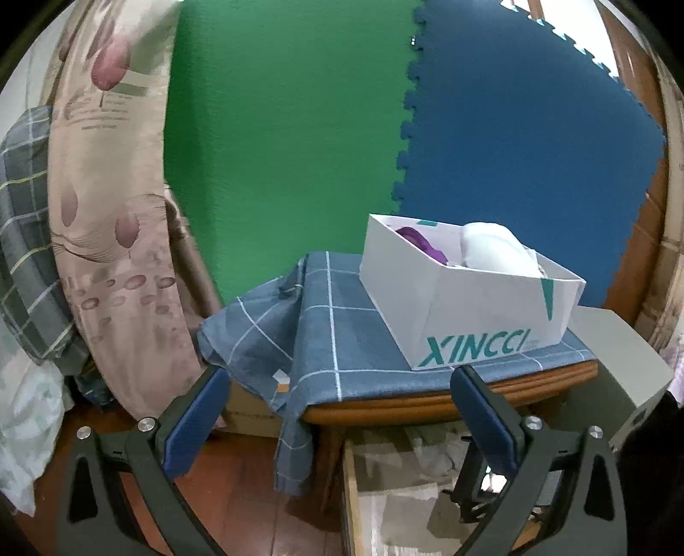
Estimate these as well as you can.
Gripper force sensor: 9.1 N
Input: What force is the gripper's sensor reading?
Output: The gripper's force sensor reads 9.1 N.
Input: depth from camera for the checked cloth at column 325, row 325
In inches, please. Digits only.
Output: 12.2
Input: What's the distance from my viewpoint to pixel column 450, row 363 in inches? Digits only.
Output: 10.2
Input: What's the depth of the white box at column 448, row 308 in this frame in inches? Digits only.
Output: 8.8
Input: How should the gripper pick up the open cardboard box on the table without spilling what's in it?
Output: Grip it gently by a side wall and keep it level as you lift.
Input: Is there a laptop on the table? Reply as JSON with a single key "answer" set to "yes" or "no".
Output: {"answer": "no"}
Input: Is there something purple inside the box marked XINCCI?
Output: Yes, there is.
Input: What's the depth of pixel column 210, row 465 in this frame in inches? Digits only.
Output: 19.8
